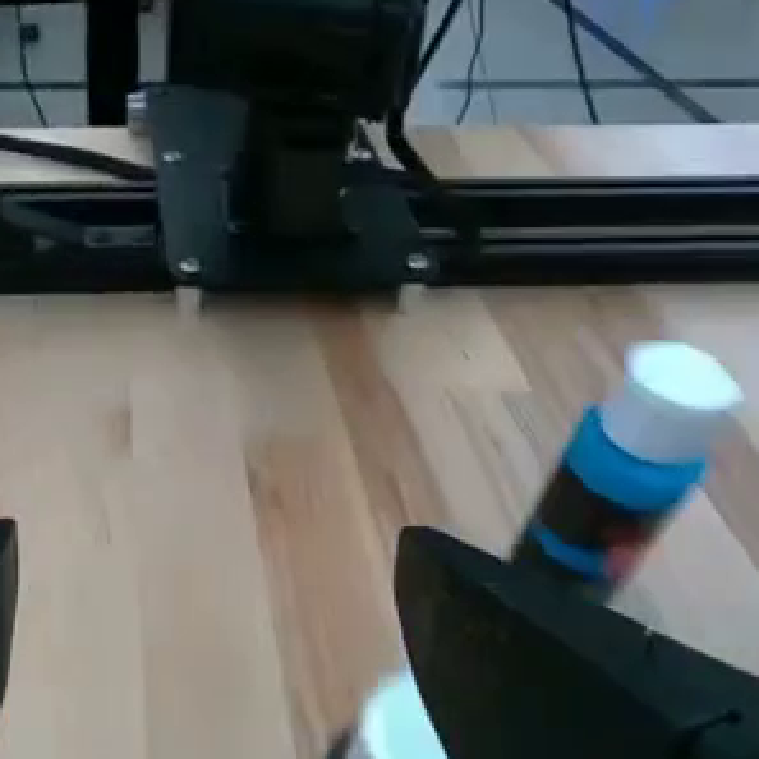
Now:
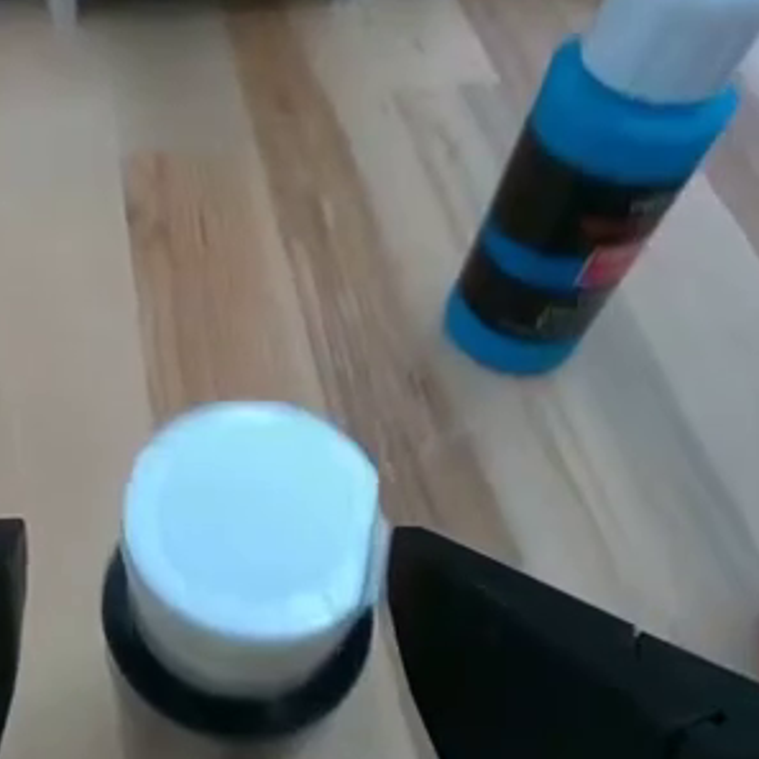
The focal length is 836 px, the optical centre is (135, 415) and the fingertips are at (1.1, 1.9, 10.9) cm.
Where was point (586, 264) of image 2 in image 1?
[607, 558]
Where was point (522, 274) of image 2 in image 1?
[561, 558]
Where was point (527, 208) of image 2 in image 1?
[563, 515]
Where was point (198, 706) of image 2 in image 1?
out of view
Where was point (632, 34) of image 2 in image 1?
[634, 420]
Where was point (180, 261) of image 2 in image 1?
[292, 522]
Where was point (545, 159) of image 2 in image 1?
[577, 485]
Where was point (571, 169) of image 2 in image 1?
[596, 495]
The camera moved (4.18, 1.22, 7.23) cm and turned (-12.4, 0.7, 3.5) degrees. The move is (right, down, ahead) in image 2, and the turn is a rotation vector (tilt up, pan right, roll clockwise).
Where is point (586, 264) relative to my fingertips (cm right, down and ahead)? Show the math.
In image 1: (607, 558)
Lens distortion: small
Without the rotation = (607, 558) rotated by (12.4, -0.7, -3.5) degrees = (591, 347)
Shift in y = 347 − 264 = 83 px
Pixels from centre = 347 − 415 = -68 px
Depth = (focal length × move down − pixels from centre × move ahead) / shift = (836 × 1.22 − (-68) × 7.23) / 83 = (1019.92 − (-491.64)) / 83 = 1511.56 / 83 = 18.2 cm
Right of the camera = (x − centre x) × depth / focal length = (586 − 135) × 18.2 / 836 = 9.8 cm
Down from the camera = (y − centre y) × depth / focal length = (264 − 415) × 18.2 / 836 = -3.3 cm
From the fingertips = (right, down, depth) − fingertips = (9.8, -3.3, 18.2) − (1.1, 1.9, 10.9) = (8.7, -5.2, 7.3) cm
Is that point where the fingertips would close? no
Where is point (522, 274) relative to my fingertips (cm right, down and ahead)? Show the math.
In image 1: (561, 558)
Lens distortion: small
Without the rotation = (561, 558) rotated by (12.4, -0.7, -3.5) degrees = (546, 350)
Shift in y = 350 − 274 = 76 px
Pixels from centre = 350 − 415 = -65 px
Depth = (focal length × move down − pixels from centre × move ahead) / shift = (836 × 1.22 − (-65) × 7.23) / 76 = (1019.92 − (-469.95)) / 76 = 1489.87 / 76 = 19.6 cm
Right of the camera = (x − centre x) × depth / focal length = (522 − 135) × 19.6 / 836 = 9.1 cm
Down from the camera = (y − centre y) × depth / focal length = (274 − 415) × 19.6 / 836 = -3.3 cm
From the fingertips = (right, down, depth) − fingertips = (9.1, -3.3, 19.6) − (1.1, 1.9, 10.9) = (8.0, -5.2, 8.7) cm
Is that point where the fingertips would close? no
